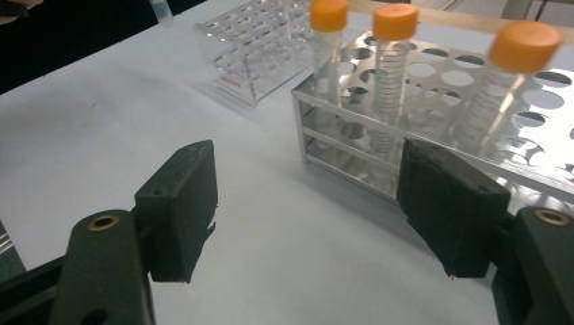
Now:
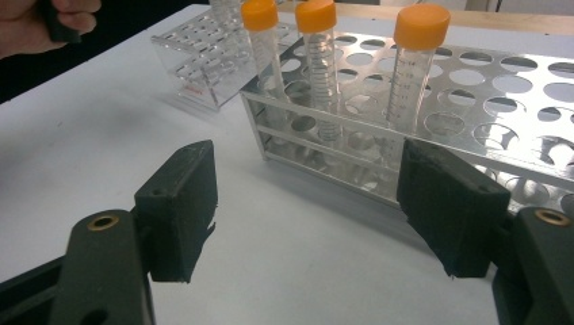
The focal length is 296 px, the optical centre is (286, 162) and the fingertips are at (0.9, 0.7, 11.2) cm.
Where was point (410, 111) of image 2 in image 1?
[485, 133]
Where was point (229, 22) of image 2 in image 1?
[274, 15]
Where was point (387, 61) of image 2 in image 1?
[453, 74]
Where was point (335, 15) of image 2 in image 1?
[414, 24]
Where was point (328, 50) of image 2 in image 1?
[402, 60]
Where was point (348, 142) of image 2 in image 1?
[398, 155]
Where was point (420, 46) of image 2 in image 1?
[521, 68]
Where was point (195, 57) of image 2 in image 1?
[236, 48]
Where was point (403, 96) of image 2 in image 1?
[483, 118]
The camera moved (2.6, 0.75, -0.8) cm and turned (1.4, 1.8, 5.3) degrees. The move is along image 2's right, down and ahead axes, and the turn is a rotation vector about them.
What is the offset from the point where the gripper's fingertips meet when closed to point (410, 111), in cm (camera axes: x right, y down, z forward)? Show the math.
In image 1: (485, 133)
Lens distortion: small
Without the rotation = (485, 133) rotated by (-1.4, -1.8, -5.3) degrees = (468, 123)
Parallax in x = 468 - 410 = 58 px
Pixels from centre = 468 - 286 = 182 px
Depth = (focal length * move right - pixels from centre * move ahead) / parallax = (296 * 2.6 - 182 * (-0.8)) / 58 = (769.6 - (-145.6)) / 58 = 915.2 / 58 = 15.8 cm
Right of the camera = (x - centre x) * depth / focal length = (410 - 286) * 15.8 / 296 = 6.6 cm
Down from the camera = (y - centre y) * depth / focal length = (111 - 162) * 15.8 / 296 = -2.7 cm
Offset = (right, down, depth) - fingertips = (6.6, -2.7, 15.8) - (0.9, 0.7, 11.2) = (5.7, -3.4, 4.6) cm
Would the fingertips close on that exact spot? no
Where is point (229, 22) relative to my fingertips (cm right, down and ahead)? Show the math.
In image 1: (274, 15)
Lens distortion: small
Without the rotation = (274, 15) rotated by (-1.4, -1.8, -5.3) degrees = (252, 26)
Parallax in x = 252 - 229 = 23 px
Pixels from centre = 252 - 286 = -34 px
Depth = (focal length * move right - pixels from centre * move ahead) / parallax = (296 * 2.6 - (-34) * (-0.8)) / 23 = (769.6 - 27.2) / 23 = 742.4 / 23 = 32.3 cm
Right of the camera = (x - centre x) * depth / focal length = (229 - 286) * 32.3 / 296 = -6.2 cm
Down from the camera = (y - centre y) * depth / focal length = (22 - 162) * 32.3 / 296 = -15.3 cm
Offset = (right, down, depth) - fingertips = (-6.2, -15.3, 32.3) - (0.9, 0.7, 11.2) = (-7.1, -16.0, 21.1) cm
Would the fingertips close on that exact spot? no
